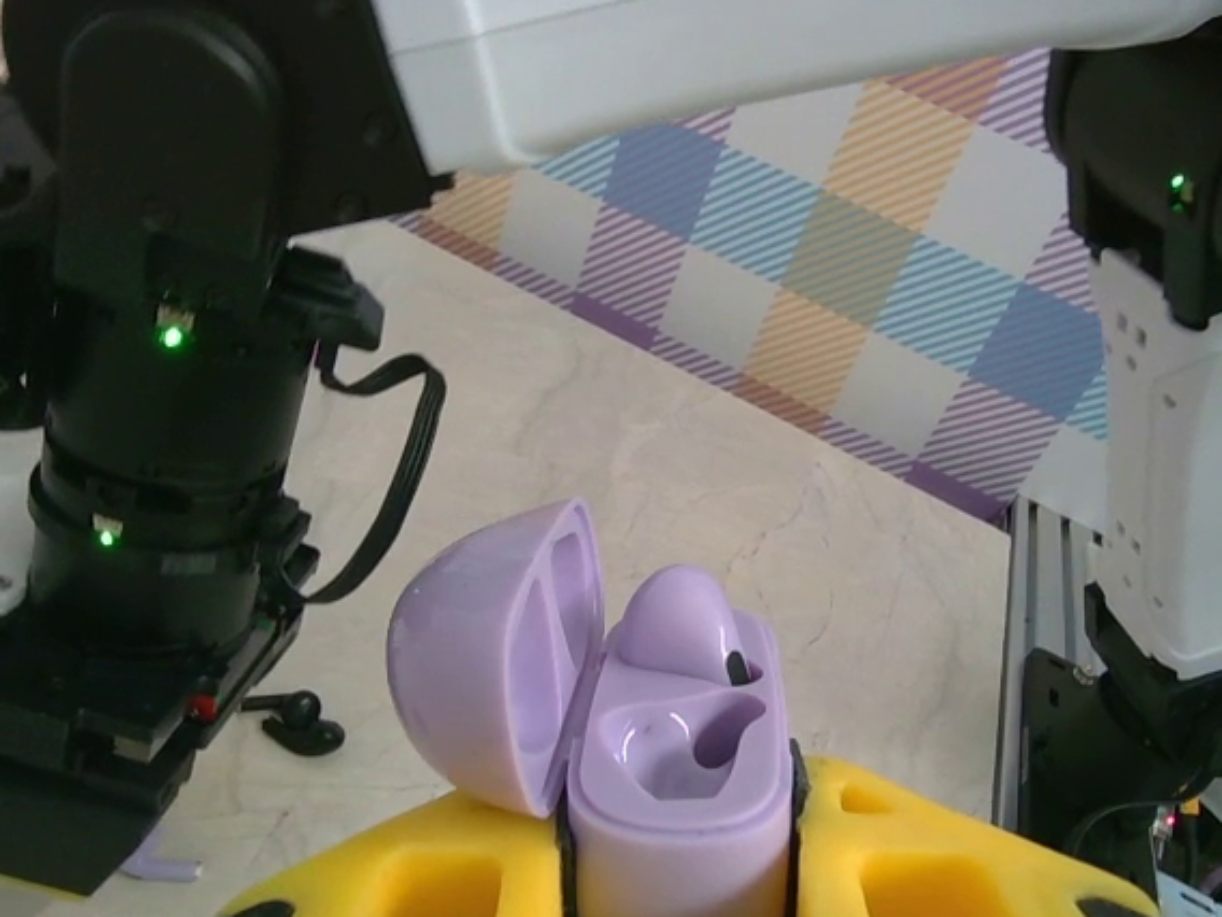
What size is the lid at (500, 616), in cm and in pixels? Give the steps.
Physical size ≈ 2.6 cm
Edges: (454, 783), (530, 513)
Apparent size = √((530 - 454)² + (783 - 513)²) = 280 px
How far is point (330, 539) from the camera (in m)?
0.43
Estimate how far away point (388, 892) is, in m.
0.07
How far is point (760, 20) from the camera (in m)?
0.17
